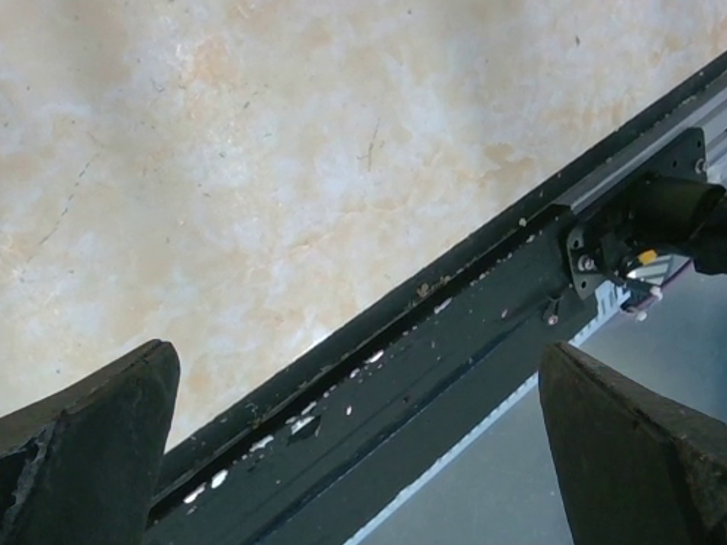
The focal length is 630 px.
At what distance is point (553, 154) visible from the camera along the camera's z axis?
1.582 ft

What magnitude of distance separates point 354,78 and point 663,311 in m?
0.428

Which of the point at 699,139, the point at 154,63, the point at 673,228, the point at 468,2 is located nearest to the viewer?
the point at 154,63

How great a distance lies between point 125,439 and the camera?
11.6cm

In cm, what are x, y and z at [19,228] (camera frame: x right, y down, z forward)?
(-15.5, -2.0, 28.1)

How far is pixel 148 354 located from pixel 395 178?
28.6 cm

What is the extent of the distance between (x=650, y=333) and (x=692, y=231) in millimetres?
170

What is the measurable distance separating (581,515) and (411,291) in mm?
314

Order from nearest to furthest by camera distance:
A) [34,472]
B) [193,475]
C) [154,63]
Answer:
[34,472], [154,63], [193,475]

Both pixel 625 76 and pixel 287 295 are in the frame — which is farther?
pixel 625 76

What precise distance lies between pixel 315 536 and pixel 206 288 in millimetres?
199

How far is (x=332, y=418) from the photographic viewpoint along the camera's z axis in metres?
0.418

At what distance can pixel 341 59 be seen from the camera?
354 mm

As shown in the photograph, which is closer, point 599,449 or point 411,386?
point 599,449

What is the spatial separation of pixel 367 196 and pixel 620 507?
302mm

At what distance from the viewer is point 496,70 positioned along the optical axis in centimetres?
42.6

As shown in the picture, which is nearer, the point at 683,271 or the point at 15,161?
the point at 15,161

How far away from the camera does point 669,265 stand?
23.23 inches

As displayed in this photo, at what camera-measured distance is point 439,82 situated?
15.70 inches

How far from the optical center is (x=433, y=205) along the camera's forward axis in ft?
1.390

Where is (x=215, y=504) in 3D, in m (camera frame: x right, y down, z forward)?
(-0.090, 0.141, 0.380)

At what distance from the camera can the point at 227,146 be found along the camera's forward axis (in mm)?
328

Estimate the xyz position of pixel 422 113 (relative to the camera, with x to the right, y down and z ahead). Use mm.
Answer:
(36, -100, 398)
